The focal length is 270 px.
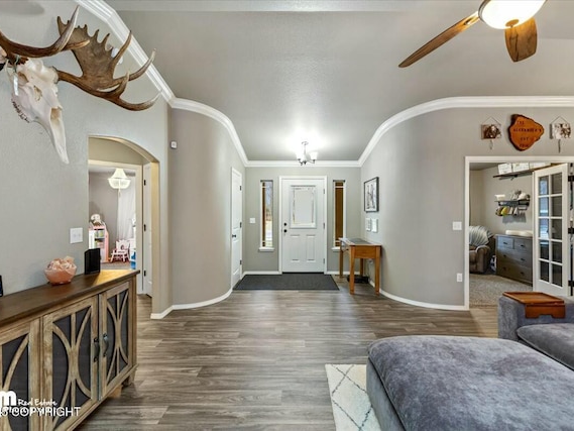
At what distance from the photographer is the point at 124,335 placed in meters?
2.04

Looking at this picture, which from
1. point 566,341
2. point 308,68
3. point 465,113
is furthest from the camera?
point 465,113

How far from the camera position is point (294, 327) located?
3142 mm

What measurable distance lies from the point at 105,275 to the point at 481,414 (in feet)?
7.50

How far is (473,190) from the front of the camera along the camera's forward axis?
701 centimetres

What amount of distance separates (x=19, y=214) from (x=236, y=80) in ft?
8.28

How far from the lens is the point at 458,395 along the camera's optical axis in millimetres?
1180

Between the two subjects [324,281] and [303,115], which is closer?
[303,115]

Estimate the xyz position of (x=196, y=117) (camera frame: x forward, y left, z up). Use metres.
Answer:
(3.83, 1.27, 1.37)

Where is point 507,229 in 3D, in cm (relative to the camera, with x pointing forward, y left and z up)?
(605, -502, -32)

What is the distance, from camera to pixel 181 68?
3.03 metres

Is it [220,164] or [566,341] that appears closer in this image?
[566,341]

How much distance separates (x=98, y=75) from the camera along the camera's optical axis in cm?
190

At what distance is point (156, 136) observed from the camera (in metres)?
3.30

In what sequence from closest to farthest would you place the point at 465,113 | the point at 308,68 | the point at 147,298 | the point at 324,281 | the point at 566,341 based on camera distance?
the point at 566,341
the point at 308,68
the point at 465,113
the point at 147,298
the point at 324,281

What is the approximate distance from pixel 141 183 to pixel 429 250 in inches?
175

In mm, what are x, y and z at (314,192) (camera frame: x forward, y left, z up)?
(6121, -622, 526)

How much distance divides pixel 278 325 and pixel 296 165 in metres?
3.77

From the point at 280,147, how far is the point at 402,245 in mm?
2877

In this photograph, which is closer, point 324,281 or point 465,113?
point 465,113

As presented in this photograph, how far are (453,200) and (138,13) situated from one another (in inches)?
160

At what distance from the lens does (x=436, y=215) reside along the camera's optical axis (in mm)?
3728

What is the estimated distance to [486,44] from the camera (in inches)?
102
